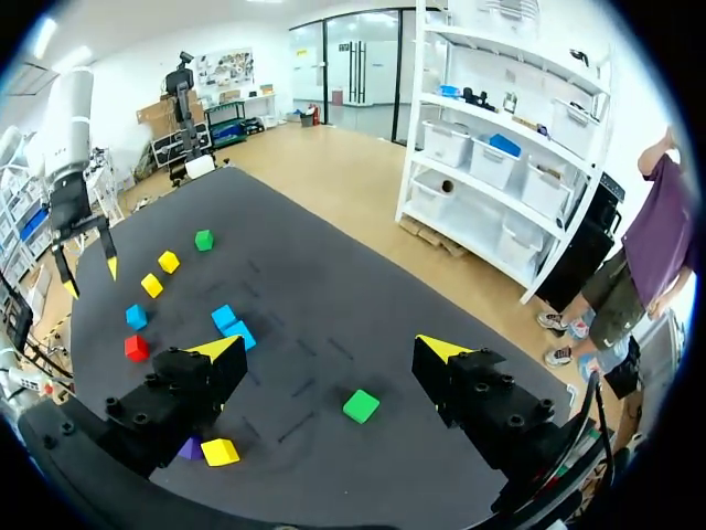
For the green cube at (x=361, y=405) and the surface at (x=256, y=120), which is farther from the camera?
the surface at (x=256, y=120)

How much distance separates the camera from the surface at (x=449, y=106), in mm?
991 mm

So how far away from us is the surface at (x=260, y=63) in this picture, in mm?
2615 mm

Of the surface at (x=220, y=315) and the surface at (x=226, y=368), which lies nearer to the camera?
the surface at (x=226, y=368)

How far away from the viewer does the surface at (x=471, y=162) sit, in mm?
1067 mm

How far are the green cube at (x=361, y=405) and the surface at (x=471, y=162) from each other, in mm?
1306 mm

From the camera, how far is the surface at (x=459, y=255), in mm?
1436 mm

